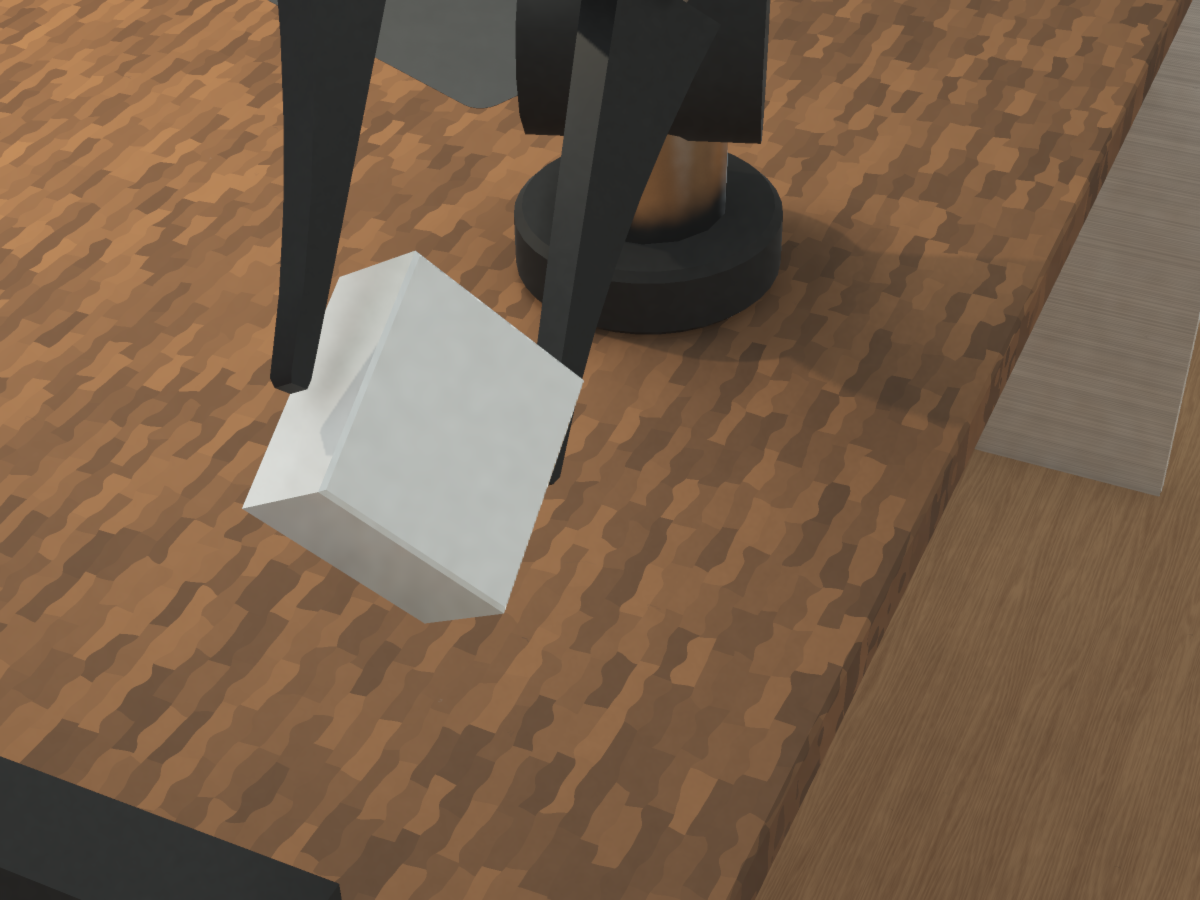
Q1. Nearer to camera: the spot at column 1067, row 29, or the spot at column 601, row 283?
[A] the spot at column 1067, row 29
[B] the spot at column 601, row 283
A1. B

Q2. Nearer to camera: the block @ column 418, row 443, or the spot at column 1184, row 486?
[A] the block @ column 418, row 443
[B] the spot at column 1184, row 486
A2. A

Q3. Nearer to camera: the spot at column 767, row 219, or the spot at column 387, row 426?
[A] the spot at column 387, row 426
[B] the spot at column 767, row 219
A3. A

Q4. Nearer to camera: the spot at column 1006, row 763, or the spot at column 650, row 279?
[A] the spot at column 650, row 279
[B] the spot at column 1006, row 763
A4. A

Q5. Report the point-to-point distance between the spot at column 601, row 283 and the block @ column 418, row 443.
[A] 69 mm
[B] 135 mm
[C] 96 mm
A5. A

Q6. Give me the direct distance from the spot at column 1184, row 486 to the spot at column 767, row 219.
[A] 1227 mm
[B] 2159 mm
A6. A

